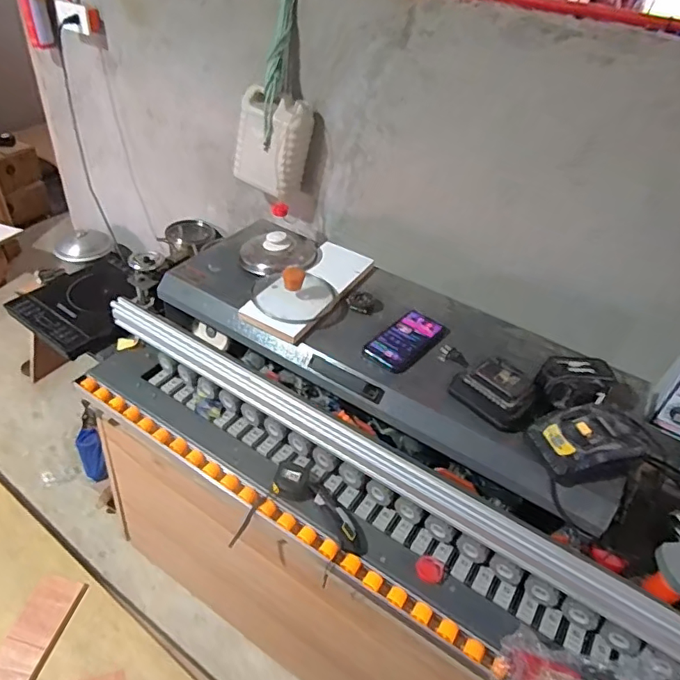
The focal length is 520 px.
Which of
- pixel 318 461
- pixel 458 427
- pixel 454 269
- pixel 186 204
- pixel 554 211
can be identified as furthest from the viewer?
pixel 186 204

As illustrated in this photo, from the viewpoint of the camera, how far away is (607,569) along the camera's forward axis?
816 millimetres

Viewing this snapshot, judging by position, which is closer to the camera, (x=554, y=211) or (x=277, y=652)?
(x=554, y=211)

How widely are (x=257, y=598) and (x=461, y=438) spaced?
855 mm

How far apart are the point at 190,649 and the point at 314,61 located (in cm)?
161.9

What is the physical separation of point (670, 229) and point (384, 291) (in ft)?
1.795

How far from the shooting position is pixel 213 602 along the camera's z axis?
1.427 metres

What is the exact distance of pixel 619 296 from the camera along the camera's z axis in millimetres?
1139

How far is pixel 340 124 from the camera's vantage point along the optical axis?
50.63 inches

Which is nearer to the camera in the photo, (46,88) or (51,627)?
(51,627)

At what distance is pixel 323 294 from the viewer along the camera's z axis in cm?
103.1

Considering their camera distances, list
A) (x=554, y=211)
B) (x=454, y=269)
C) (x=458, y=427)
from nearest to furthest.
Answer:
(x=458, y=427) → (x=554, y=211) → (x=454, y=269)

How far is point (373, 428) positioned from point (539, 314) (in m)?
0.466

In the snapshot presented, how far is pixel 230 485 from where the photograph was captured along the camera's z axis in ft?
3.101

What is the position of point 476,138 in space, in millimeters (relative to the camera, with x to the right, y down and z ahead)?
(280, -418, 1136)

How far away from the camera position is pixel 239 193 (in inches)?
61.49

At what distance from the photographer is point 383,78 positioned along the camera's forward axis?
118.9 centimetres

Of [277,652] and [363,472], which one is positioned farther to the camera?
[277,652]

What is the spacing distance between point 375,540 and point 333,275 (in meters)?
0.531

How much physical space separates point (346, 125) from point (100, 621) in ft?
4.689

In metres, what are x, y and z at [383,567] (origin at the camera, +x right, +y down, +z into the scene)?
(0.070, 0.386, 0.863)

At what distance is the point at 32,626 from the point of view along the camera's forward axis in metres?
1.279

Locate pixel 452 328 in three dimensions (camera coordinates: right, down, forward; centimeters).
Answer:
(21.2, -1.8, 102.4)
